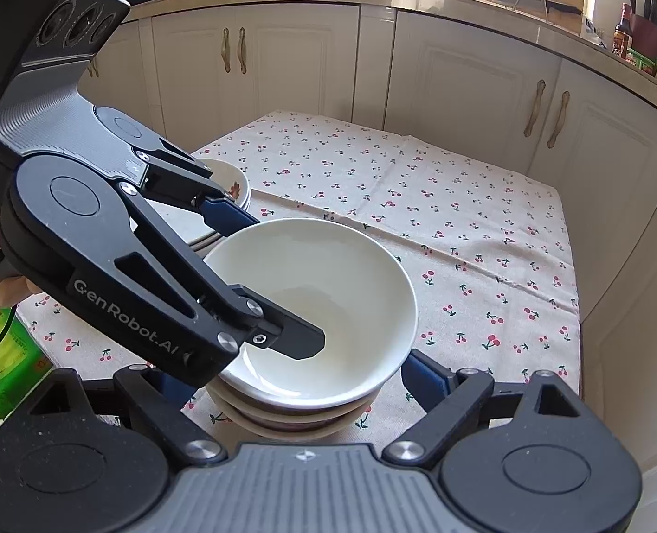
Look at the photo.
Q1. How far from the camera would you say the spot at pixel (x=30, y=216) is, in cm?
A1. Approx. 5.7 centimeters.

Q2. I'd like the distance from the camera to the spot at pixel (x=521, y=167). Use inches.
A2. Approx. 28.0 inches.

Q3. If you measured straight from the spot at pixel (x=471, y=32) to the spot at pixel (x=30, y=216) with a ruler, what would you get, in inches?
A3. Approx. 31.7 inches.

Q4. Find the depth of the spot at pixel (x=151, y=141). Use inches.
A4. Approx. 6.1 inches.

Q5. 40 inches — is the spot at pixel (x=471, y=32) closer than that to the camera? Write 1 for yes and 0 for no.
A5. 1

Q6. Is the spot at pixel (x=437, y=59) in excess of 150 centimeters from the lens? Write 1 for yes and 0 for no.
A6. 0

